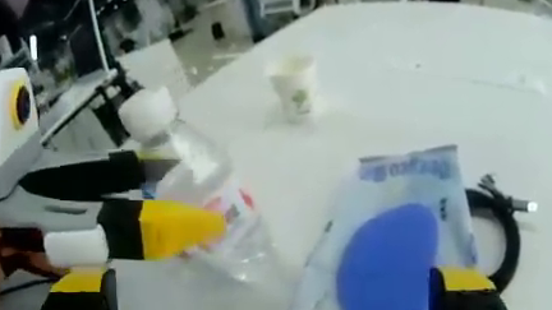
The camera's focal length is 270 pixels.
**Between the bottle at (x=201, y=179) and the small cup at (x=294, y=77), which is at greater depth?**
the small cup

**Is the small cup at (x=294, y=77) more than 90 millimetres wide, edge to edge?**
no

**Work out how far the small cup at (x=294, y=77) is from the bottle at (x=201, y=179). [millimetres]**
234 millimetres

